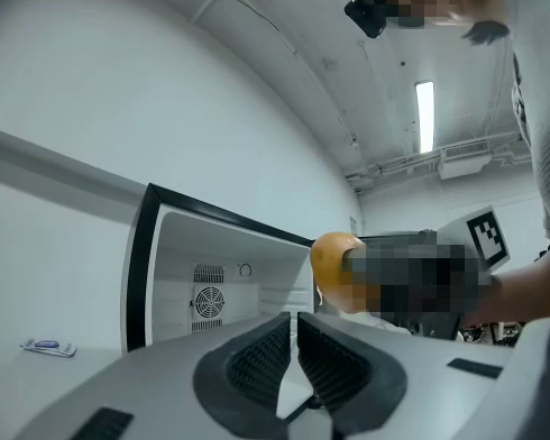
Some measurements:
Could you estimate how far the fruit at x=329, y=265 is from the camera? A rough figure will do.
16 centimetres
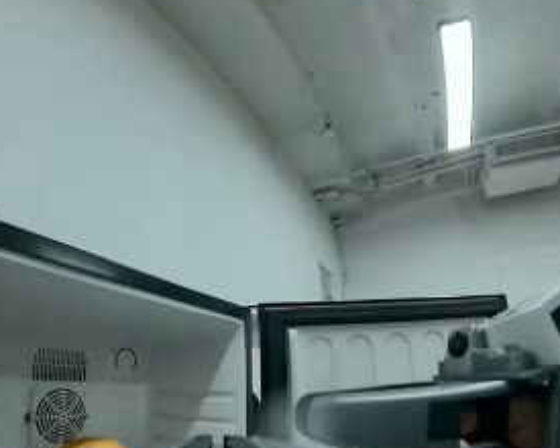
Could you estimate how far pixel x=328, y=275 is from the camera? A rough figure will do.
319 centimetres
